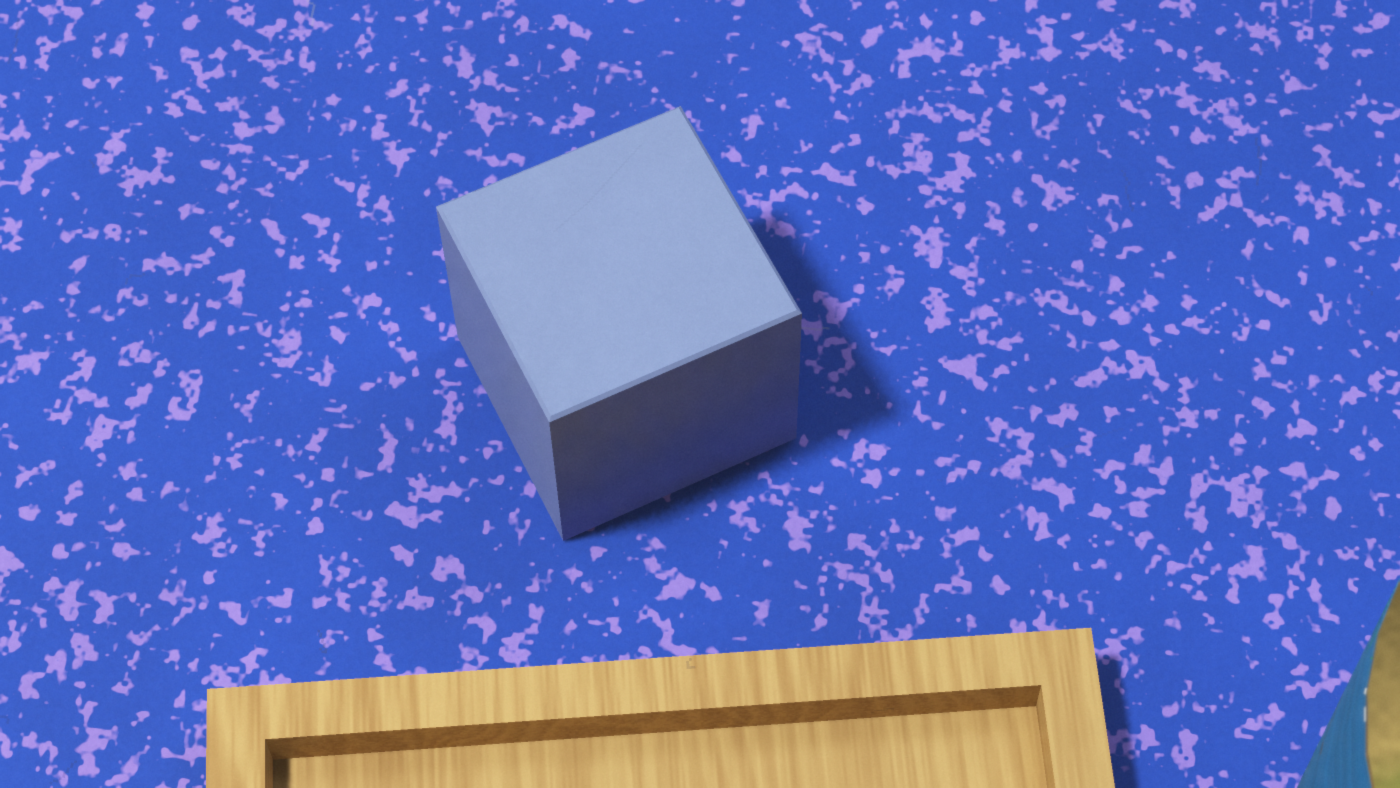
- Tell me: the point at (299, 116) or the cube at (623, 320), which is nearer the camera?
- the cube at (623, 320)
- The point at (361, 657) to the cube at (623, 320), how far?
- 59 mm
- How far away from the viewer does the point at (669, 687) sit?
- 366 mm
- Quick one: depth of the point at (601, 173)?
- 373 mm
